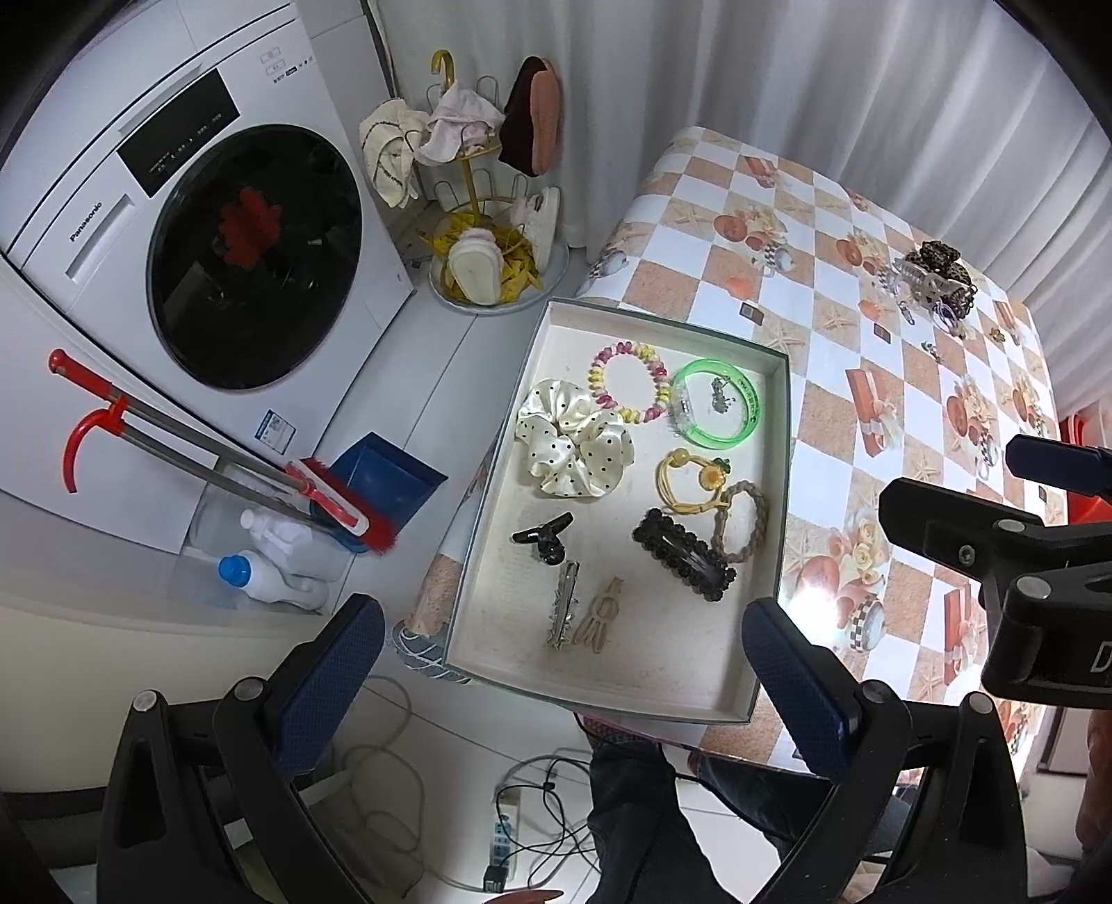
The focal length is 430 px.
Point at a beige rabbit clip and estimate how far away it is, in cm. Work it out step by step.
Pixel: (604, 607)
Edge pixels: (586, 645), (619, 579)
Size in the image = √((619 − 586)² + (645 − 579)²) = 74 px
Physical size ≈ 5.2 cm
Distance from the camera = focal length × physical size ÷ size in the image = 430 × 5.2 ÷ 74 = 30.2 cm
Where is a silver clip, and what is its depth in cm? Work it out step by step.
Pixel: (565, 601)
Edge pixels: (556, 649), (573, 561)
Size in the image = √((573 − 556)² + (649 − 561)²) = 90 px
Physical size ≈ 6.3 cm
Distance from the camera = focal length × physical size ÷ size in the image = 430 × 6.3 ÷ 90 = 30.1 cm
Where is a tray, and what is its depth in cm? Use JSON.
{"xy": [669, 660], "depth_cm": 27.8}
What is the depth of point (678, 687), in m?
0.273
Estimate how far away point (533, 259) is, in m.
1.019
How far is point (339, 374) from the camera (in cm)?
90.7
